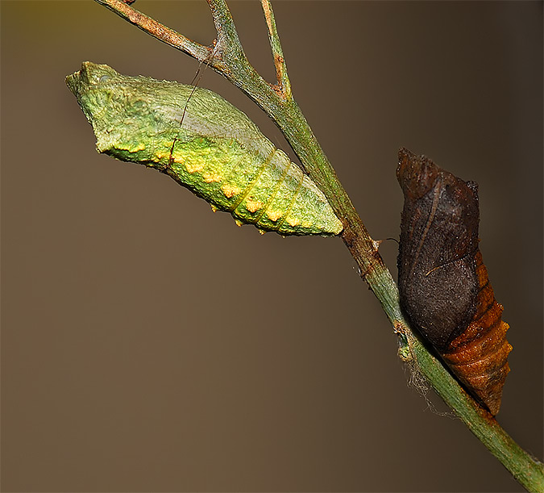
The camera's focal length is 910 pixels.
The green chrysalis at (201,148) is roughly one centimetre across.
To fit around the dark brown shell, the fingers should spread one centimetre.
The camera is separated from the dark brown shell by nine centimetres.
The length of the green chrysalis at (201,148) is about three centimetres.
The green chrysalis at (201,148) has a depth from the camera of nine centimetres.
